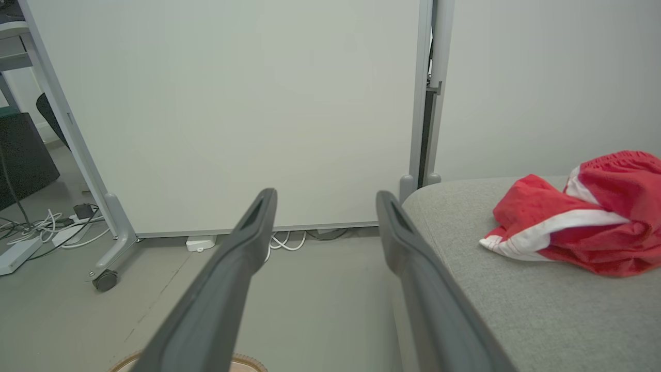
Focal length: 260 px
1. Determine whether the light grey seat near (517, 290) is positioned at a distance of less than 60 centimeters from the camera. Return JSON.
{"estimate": true}
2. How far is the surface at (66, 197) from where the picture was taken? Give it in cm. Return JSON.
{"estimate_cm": 144.0}
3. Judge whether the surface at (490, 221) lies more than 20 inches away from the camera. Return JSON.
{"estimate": false}
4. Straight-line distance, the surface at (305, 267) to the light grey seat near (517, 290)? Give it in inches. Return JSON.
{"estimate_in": 24.5}
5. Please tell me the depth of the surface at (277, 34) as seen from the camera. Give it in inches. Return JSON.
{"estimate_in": 23.6}
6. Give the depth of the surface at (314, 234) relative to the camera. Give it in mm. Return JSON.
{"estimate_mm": 929}
